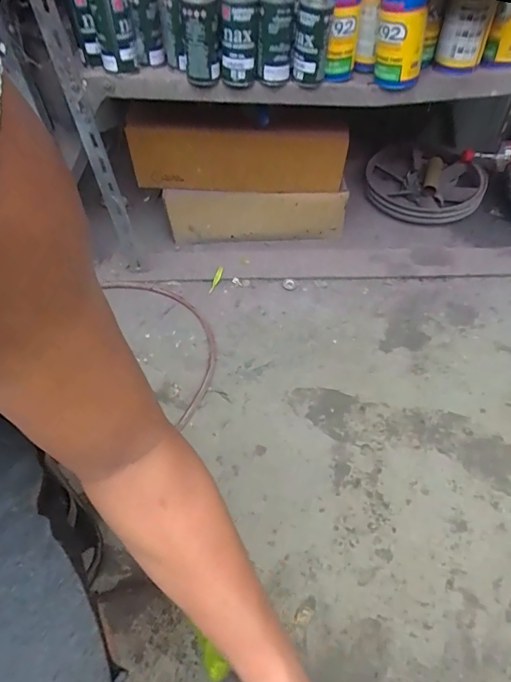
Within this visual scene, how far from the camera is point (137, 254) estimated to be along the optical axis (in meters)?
0.987

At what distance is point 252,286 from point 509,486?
25.01 inches

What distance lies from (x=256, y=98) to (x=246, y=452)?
59.3 cm

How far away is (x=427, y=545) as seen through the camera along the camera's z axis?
656 mm

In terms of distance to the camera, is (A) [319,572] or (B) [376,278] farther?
(B) [376,278]

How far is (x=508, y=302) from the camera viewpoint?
37.85 inches

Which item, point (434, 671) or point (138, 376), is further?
point (434, 671)

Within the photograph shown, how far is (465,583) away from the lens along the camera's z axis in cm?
62.8

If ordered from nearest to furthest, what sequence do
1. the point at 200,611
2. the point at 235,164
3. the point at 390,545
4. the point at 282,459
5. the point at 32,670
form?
the point at 32,670 → the point at 200,611 → the point at 390,545 → the point at 282,459 → the point at 235,164

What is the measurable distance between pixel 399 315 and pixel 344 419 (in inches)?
11.69

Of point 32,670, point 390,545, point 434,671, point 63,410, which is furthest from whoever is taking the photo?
point 390,545

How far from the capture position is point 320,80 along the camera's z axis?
26.88 inches

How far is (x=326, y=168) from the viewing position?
35.83 inches

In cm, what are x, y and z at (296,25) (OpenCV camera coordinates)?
(5.8, -44.5, 60.4)

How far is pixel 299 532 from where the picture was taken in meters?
0.675

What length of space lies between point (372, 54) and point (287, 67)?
5.85 inches

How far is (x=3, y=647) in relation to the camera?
306 mm

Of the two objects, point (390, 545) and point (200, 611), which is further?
point (390, 545)

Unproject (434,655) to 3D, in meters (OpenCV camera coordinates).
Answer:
(0.242, 0.423, 0.575)

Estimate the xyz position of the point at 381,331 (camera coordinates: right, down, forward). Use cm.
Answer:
(27.1, -2.1, 91.4)

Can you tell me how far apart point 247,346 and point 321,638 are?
51.2 centimetres

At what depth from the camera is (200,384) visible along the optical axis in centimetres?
83.3

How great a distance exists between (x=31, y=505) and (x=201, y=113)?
2.110 ft
